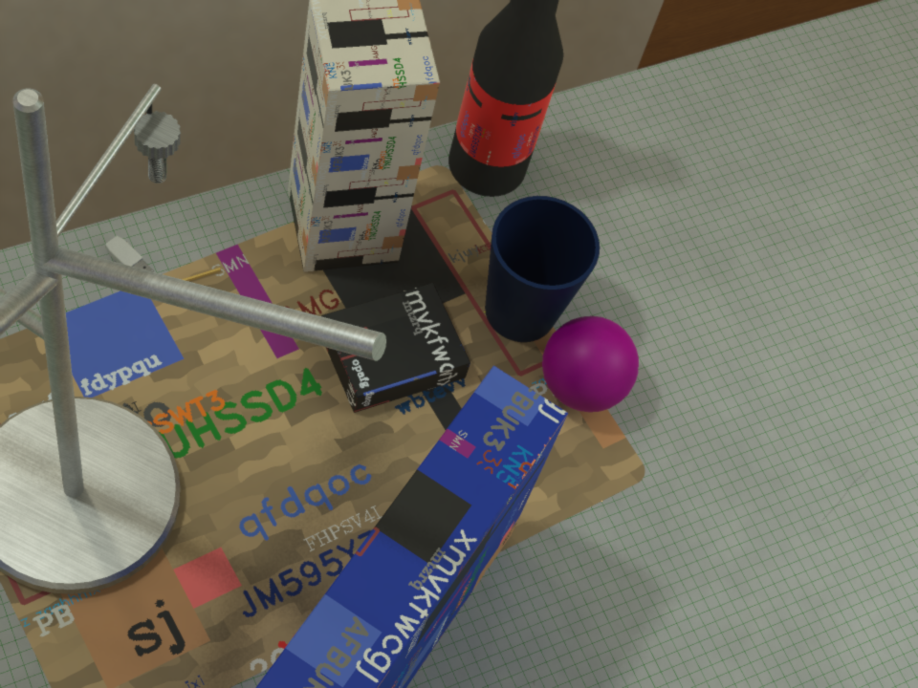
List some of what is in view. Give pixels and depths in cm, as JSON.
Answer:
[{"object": "ball", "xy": [590, 364], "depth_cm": 114.1}, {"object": "box", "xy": [360, 130], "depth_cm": 107.0}]

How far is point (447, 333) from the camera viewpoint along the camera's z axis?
1.179 meters

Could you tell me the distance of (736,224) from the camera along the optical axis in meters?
1.291

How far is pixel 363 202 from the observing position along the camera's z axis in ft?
3.760

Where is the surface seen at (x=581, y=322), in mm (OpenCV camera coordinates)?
(84, -15, 1159)

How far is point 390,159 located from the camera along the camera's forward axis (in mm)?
1106

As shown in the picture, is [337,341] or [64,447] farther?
[64,447]

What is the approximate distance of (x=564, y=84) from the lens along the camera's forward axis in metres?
2.053

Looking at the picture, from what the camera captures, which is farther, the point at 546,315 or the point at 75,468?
the point at 546,315

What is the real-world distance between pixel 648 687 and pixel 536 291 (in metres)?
0.269

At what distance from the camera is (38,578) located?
1.063 metres

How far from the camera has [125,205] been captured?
1.874 metres

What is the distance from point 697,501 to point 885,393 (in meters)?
0.176

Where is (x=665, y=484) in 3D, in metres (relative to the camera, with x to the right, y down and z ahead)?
(0.143, 0.098, 1.176)

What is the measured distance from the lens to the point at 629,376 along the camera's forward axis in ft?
3.785

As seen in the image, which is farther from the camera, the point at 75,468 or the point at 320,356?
the point at 320,356

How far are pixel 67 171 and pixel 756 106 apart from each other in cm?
77.1

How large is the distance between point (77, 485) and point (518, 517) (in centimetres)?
28.3
